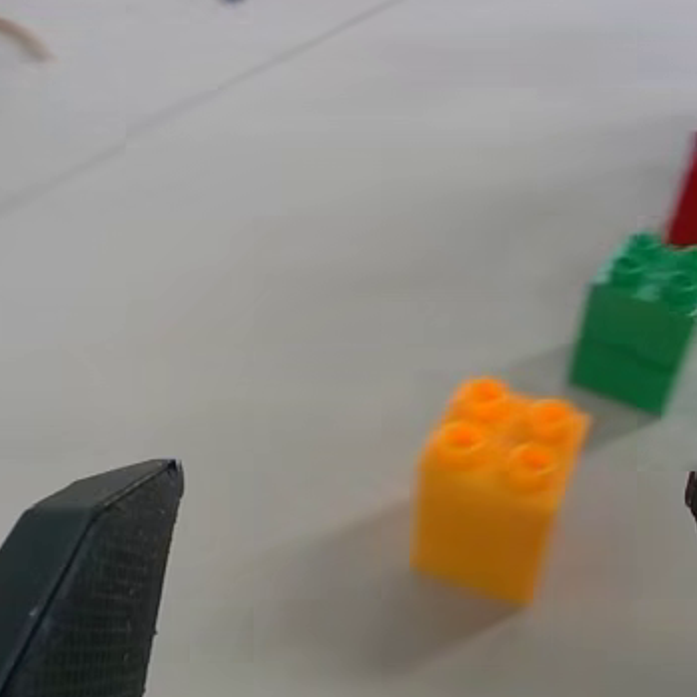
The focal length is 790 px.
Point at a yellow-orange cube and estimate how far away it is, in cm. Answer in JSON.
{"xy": [498, 458], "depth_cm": 16.8}
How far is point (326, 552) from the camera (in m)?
0.195
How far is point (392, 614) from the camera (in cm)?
18.2
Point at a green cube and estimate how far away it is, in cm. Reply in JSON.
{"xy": [650, 300], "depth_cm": 21.5}
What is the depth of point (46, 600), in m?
0.065
